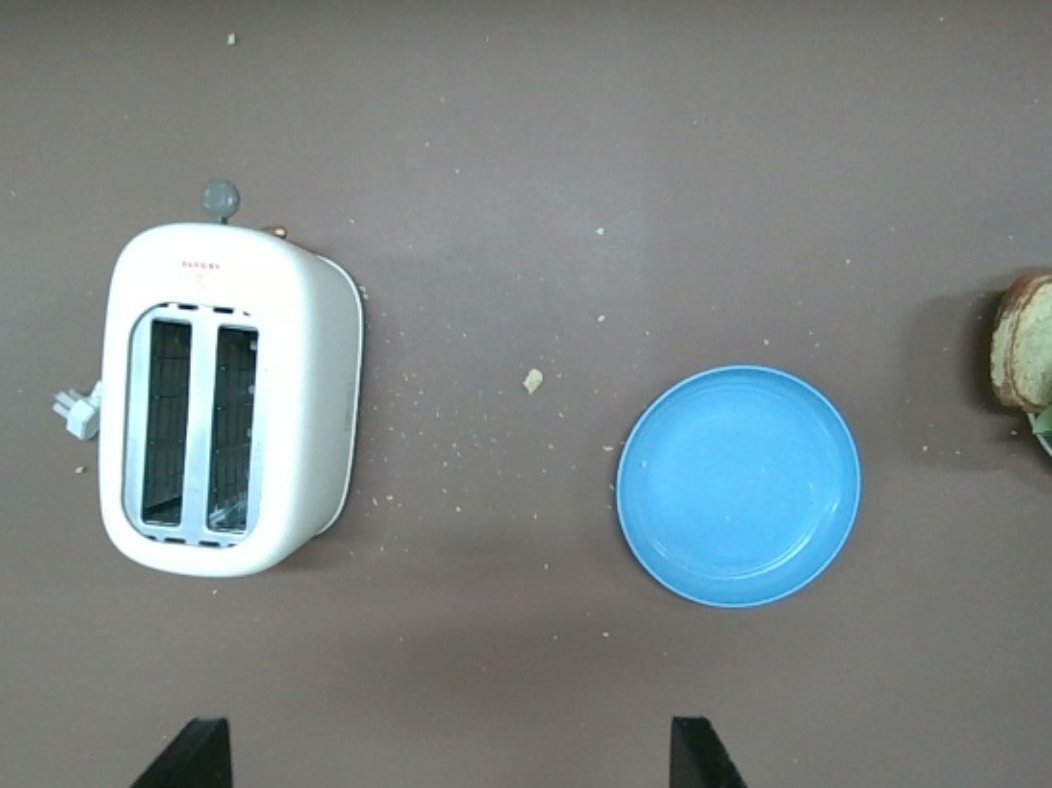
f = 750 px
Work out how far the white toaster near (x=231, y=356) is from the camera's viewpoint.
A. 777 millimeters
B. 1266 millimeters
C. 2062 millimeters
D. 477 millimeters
D. 477 millimeters
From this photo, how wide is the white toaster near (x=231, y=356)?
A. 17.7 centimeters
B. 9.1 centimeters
A. 17.7 centimeters
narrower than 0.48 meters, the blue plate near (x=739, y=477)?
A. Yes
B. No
A. Yes
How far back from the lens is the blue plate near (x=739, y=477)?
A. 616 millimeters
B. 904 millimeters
A. 616 millimeters
